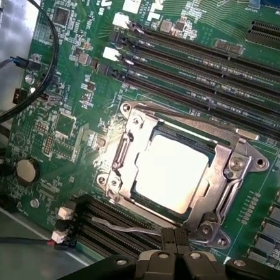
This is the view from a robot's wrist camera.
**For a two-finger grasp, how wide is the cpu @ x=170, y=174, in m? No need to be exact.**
0.04 metres.

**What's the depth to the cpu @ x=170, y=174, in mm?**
163 millimetres.

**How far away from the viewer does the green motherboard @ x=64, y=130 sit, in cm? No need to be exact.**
20 centimetres.

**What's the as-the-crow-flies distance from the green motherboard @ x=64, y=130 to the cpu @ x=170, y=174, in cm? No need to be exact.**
9 centimetres.

